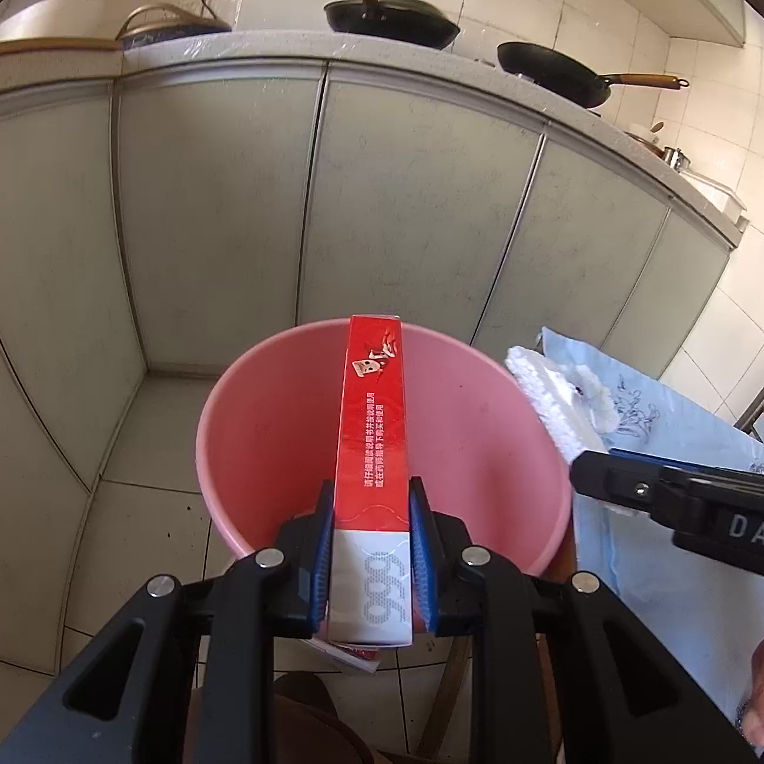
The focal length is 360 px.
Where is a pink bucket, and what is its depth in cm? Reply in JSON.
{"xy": [485, 457], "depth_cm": 28.1}
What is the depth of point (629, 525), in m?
0.192
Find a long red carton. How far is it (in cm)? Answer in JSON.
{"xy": [371, 563], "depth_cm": 9.7}
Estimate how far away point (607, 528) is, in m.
0.186
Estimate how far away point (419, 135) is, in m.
0.484
